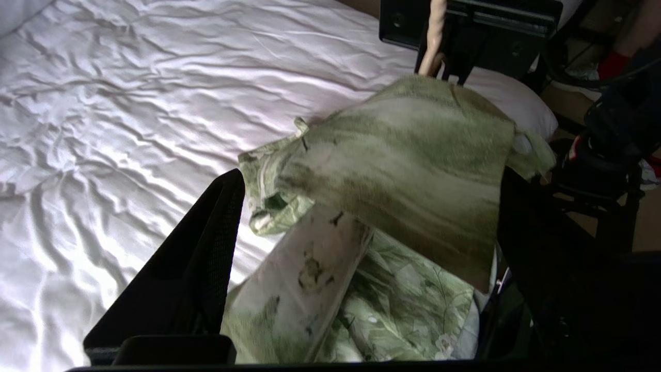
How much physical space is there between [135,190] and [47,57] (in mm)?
395

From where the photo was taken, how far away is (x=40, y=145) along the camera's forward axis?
0.58 meters

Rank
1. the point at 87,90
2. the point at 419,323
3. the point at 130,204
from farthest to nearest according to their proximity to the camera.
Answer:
the point at 87,90 > the point at 130,204 > the point at 419,323

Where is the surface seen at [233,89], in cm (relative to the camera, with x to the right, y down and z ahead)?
(-18.3, -19.5, 63.4)

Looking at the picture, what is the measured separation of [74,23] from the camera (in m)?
0.71

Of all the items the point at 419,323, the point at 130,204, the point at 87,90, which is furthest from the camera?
the point at 87,90

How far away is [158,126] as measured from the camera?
60.3cm

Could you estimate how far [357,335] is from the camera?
45.3 cm

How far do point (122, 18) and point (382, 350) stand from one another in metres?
0.83

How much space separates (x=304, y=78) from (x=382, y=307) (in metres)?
0.44

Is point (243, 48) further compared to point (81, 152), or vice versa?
point (243, 48)

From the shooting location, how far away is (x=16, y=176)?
560 mm

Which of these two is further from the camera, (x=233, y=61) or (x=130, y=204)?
(x=233, y=61)

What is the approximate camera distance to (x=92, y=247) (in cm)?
50.7

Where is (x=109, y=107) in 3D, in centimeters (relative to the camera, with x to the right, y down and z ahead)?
(-40.7, -15.7, 61.8)

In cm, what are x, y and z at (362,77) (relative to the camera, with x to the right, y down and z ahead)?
(6.4, -22.5, 65.4)

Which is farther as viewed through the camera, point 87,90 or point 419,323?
point 87,90

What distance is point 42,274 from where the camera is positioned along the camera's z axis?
49.1 centimetres

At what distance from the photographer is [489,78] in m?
0.65

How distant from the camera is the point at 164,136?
23.36 inches

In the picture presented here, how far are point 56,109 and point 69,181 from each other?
160mm

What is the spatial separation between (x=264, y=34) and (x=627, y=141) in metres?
0.65

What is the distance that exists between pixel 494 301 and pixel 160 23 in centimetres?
82.6
